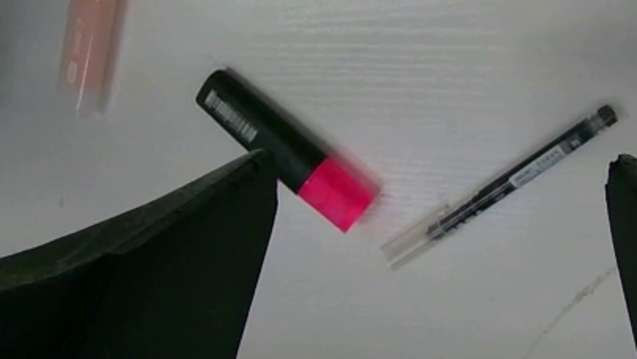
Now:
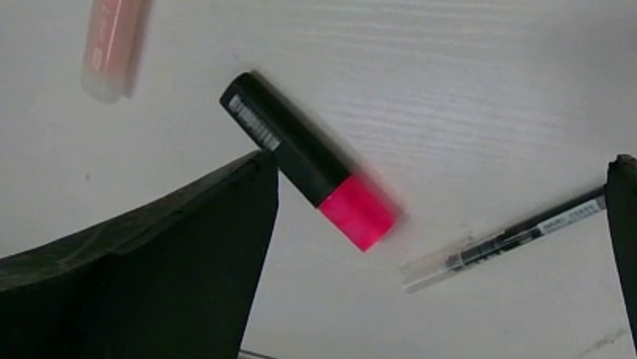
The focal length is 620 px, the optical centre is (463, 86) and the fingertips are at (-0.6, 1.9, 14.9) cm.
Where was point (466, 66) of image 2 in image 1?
[428, 36]
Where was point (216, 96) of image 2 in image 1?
[192, 96]
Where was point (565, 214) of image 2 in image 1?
[533, 164]
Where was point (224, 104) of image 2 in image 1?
[200, 102]
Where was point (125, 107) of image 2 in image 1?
[100, 118]
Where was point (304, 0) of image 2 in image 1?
out of view
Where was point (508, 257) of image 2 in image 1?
[485, 217]
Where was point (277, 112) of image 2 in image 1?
[252, 104]
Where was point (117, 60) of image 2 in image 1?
[93, 71]
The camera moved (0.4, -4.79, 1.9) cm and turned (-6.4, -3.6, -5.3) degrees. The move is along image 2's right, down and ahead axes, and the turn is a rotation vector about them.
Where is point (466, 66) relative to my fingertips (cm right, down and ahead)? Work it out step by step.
Match in image 1: (428, 36)
Lens distortion: small
Corrected for the turn = (428, 36) rotated by (6.4, 3.6, 5.3) degrees = (475, -36)
Disparity in y = -36 - 66 = -102 px
Pixels from centre = -36 - 86 = -122 px
Depth = (focal length * move down - pixels from centre * move ahead) / disparity = (620 * (-4.79) - (-122) * 1.9) / (-102) = (-2969.8 - (-231.8)) / (-102) = -2738 / (-102) = 26.8 cm
Right of the camera = (x - centre x) * depth / focal length = (466 - 463) * 26.8 / 620 = 0.1 cm
Down from the camera = (y - centre y) * depth / focal length = (66 - 86) * 26.8 / 620 = -0.9 cm
From the fingertips = (right, down, depth) - fingertips = (0.1, -0.9, 26.8) - (-0.6, 1.9, 14.9) = (0.7, -2.8, 11.9) cm
Between the fingers? no
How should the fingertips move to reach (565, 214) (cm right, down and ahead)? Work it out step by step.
Match in image 1: (533, 164)
Lens distortion: small
Corrected for the turn = (533, 164) rotated by (6.4, 3.6, 5.3) degrees = (568, 103)
Disparity in y = 103 - 214 = -111 px
Pixels from centre = 103 - 86 = 17 px
Depth = (focal length * move down - pixels from centre * move ahead) / disparity = (620 * (-4.79) - 17 * 1.9) / (-111) = (-2969.8 - 32.3) / (-111) = -3002.1 / (-111) = 27.0 cm
Right of the camera = (x - centre x) * depth / focal length = (565 - 463) * 27.0 / 620 = 4.4 cm
Down from the camera = (y - centre y) * depth / focal length = (214 - 86) * 27.0 / 620 = 5.6 cm
From the fingertips = (right, down, depth) - fingertips = (4.4, 5.6, 27.0) - (-0.6, 1.9, 14.9) = (5.0, 3.7, 12.1) cm
Between the fingers? no
